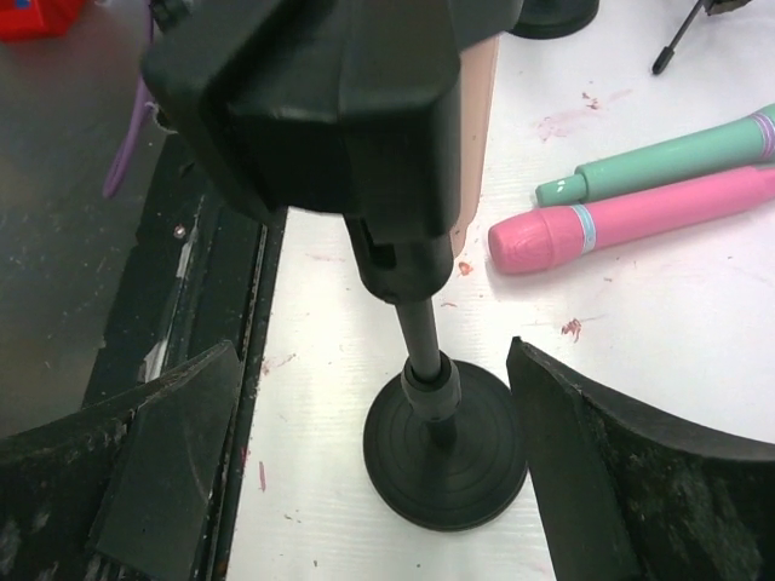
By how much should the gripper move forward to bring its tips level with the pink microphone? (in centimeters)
16 cm
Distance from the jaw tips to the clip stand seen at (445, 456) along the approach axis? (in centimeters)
4 cm
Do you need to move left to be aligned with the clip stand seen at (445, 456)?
no
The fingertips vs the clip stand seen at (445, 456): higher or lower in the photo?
higher
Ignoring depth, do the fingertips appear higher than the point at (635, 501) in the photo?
yes
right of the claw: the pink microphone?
yes
